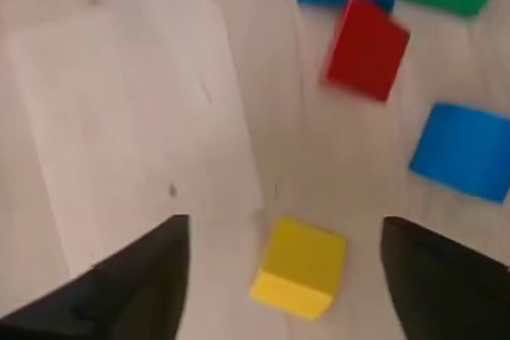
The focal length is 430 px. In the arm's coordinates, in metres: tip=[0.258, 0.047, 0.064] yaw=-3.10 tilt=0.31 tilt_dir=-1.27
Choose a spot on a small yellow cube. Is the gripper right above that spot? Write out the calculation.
Small yellow cube: pixel (298, 268)
Spot straight below the gripper: (290, 198)
Error right in the image ≈ 0.003 m
Error up in the image ≈ -0.027 m
Image right, in the arm's axes = (cos(yaw), sin(yaw)) = (cos(-3.10), sin(-3.10)) = (-0.999, -0.042)
Image up, in the arm's axes = (-sin(yaw), cos(yaw)) = (0.042, -0.999)
Move = error right × image right + error up × image up = 0.003 × (-0.999, -0.042) + (-0.027) × (0.042, -0.999) = (-0.004, 0.027) m
New position = tip + move = (0.258, 0.047) + (-0.004, 0.027) = (0.254, 0.074) m
Length of the move = √((-0.004)² + 0.027²) = 0.027 m
Lined up (within 0.02 m)? 0.027 ≥ 0.02, so no
